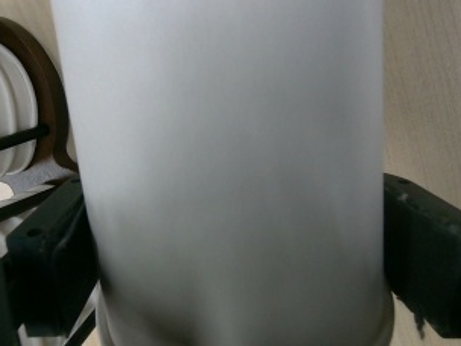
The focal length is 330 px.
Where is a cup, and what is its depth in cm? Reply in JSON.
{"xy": [228, 157], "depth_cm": 5.5}
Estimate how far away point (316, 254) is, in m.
0.06
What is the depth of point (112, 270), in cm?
6.9
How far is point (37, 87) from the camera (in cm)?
18.6
